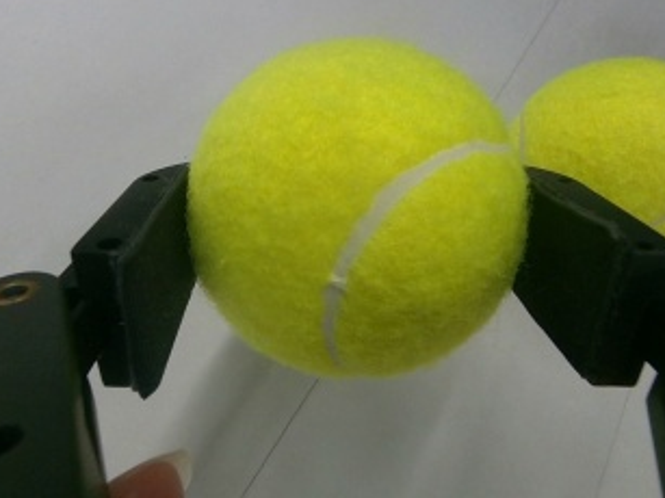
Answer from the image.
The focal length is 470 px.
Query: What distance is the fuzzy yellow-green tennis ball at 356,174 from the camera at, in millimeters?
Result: 77 millimeters
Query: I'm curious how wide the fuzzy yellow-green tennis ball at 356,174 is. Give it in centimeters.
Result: 6.5 centimeters
